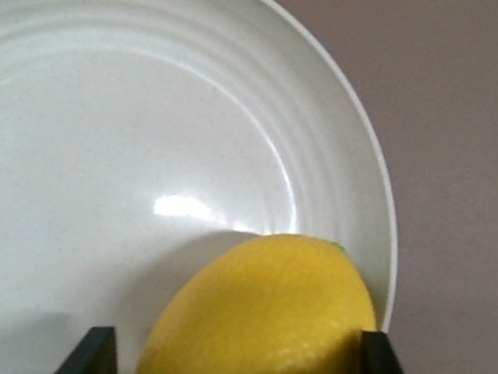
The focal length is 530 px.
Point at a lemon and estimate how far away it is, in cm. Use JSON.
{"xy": [248, 367], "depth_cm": 13.9}
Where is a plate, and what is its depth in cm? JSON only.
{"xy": [73, 114], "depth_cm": 17.4}
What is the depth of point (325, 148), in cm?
19.9
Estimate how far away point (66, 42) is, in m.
0.172
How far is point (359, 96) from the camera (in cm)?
21.5
